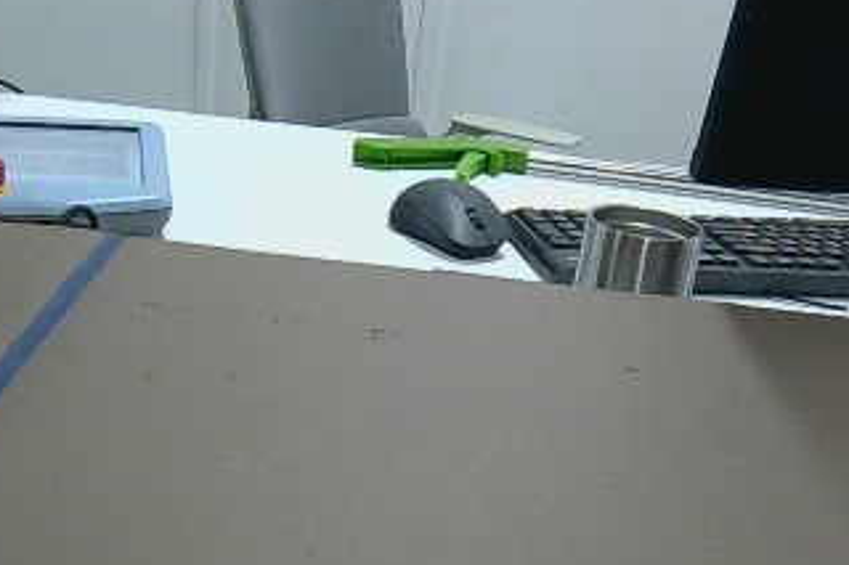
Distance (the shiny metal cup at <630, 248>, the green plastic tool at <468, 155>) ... 22.0 inches
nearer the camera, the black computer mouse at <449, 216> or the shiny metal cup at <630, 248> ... The shiny metal cup
